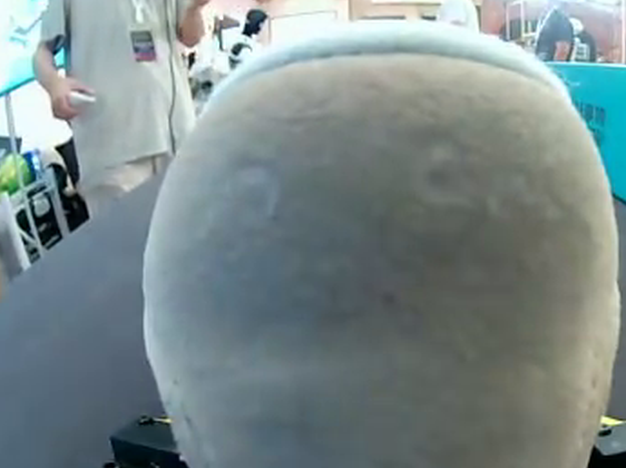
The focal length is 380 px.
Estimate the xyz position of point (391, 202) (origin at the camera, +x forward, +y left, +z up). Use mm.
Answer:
(42, -9, 4)

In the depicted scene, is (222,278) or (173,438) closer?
(222,278)

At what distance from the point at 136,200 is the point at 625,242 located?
0.572 m

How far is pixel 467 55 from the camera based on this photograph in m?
0.046

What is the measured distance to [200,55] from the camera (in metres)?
4.071

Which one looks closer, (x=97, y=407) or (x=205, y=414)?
(x=205, y=414)

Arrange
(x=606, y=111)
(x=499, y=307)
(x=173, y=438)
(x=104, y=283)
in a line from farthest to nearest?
1. (x=606, y=111)
2. (x=104, y=283)
3. (x=173, y=438)
4. (x=499, y=307)

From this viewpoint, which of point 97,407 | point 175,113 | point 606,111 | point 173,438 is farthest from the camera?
point 175,113

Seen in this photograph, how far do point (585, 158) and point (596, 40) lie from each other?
19.704 ft

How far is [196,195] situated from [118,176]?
95.6 cm

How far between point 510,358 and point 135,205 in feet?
1.717

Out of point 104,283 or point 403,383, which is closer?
point 403,383

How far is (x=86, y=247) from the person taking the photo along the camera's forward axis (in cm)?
36.7

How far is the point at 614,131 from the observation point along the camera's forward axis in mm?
293

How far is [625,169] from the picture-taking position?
0.927ft

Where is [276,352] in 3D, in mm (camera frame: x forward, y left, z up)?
(44, 5, -14)

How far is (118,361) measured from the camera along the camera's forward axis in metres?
0.185

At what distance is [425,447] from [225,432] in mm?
26

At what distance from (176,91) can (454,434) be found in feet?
3.667

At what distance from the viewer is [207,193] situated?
4.9 cm

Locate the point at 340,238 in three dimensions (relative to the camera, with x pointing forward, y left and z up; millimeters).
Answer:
(43, -3, -1)

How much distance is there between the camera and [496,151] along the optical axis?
4.1 cm

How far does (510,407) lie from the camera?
38 millimetres
